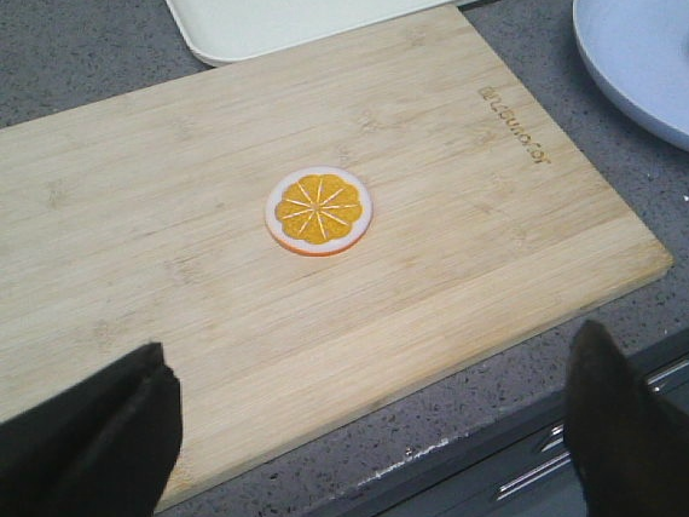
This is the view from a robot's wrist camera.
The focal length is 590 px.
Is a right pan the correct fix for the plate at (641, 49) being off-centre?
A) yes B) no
A
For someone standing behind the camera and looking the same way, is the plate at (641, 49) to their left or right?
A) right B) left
A
